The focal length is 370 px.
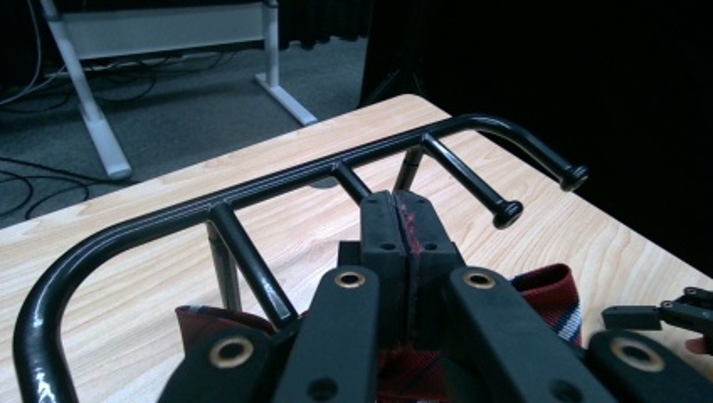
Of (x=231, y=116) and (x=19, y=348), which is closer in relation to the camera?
(x=19, y=348)

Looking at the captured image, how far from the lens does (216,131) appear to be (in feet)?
4.905

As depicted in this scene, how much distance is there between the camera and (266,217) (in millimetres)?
357

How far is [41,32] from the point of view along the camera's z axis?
1.434 metres

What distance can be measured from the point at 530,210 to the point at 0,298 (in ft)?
1.615

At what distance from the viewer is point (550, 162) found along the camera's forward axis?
0.156m

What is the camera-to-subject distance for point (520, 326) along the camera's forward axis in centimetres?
5.9

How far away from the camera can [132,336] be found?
0.260 meters

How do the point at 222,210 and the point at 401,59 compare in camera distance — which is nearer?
the point at 222,210

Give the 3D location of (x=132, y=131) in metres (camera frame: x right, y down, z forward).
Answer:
(-0.879, -0.275, 1.418)

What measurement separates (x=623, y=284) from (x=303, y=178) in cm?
38.3

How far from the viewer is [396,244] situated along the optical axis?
0.275 ft

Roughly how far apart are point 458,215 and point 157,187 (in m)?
0.314

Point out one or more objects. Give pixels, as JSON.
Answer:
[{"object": "cloth", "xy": [550, 289]}]

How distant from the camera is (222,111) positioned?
5.239 feet

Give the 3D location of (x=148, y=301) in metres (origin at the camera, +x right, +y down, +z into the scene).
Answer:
(-0.161, 0.077, 0.280)

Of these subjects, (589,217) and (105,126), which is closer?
(589,217)

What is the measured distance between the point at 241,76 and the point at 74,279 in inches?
76.40
